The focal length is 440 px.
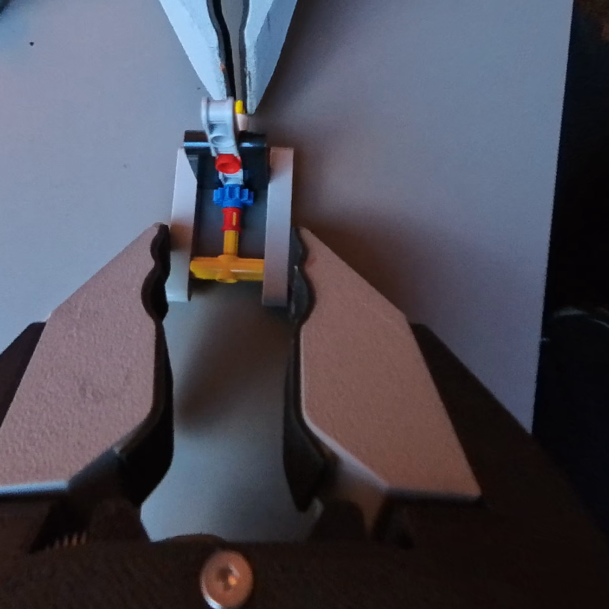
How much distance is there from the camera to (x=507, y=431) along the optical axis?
0.079 meters

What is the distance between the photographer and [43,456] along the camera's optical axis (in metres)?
0.063

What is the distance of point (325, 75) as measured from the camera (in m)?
0.168

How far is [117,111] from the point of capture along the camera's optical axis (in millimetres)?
154

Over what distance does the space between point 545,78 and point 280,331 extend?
140mm

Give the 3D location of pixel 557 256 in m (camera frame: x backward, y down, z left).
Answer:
(-0.248, -0.027, -0.125)

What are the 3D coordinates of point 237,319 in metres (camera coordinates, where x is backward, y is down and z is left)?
(-0.147, 0.004, 0.024)

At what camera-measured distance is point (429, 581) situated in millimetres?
55

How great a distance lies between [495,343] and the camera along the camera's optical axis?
158mm

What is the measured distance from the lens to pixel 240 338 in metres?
0.146

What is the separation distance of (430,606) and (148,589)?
0.031m

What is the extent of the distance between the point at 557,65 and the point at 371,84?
7.1 centimetres

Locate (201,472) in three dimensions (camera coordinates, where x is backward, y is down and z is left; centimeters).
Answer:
(-13.8, 5.2, 3.4)

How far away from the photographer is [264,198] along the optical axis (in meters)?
0.153

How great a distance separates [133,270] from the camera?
10.4 cm
